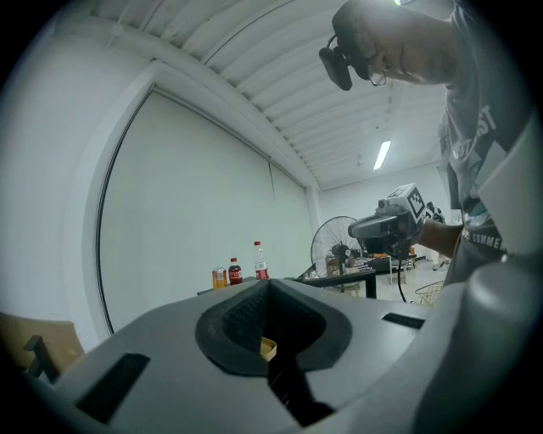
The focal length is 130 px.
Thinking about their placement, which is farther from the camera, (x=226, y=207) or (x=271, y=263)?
(x=271, y=263)

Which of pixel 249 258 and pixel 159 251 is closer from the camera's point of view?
pixel 159 251

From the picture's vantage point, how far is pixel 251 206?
1.36 meters

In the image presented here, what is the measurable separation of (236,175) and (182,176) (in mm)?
567

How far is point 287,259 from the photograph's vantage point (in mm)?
1762

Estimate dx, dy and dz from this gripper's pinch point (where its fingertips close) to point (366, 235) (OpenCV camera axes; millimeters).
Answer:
(170, -19, 97)

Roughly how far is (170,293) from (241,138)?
1.66 m

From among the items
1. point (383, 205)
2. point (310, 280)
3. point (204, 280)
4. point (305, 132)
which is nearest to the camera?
point (383, 205)

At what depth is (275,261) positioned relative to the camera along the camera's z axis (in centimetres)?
151.5

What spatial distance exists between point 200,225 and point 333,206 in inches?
145.85

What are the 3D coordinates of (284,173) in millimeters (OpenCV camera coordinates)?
(261, -843, 2386)

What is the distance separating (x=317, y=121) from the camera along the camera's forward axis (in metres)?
1.63

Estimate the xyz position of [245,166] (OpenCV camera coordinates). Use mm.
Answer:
(-296, -588, 1416)

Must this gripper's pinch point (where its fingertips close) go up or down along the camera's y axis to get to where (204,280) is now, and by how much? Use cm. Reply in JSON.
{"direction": "down", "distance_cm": 38.1}

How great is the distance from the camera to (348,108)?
1.35m

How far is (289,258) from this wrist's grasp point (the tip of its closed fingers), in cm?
183.7

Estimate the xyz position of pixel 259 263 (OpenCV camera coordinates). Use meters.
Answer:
(-0.057, 0.221, 0.589)

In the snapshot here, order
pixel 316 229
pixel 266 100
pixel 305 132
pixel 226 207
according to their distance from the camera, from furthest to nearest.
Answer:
pixel 316 229
pixel 305 132
pixel 266 100
pixel 226 207

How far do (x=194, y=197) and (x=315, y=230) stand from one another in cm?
280.9

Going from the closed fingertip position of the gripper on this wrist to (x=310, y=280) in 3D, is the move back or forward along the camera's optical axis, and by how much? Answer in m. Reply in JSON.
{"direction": "forward", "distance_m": 0.470}

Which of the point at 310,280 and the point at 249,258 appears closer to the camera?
the point at 310,280

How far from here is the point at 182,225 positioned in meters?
0.74

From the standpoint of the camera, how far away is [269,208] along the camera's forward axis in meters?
1.65

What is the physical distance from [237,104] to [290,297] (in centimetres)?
166.4

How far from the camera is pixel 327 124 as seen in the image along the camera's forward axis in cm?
167.0

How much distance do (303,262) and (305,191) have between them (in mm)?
1892

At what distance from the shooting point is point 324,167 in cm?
297.8
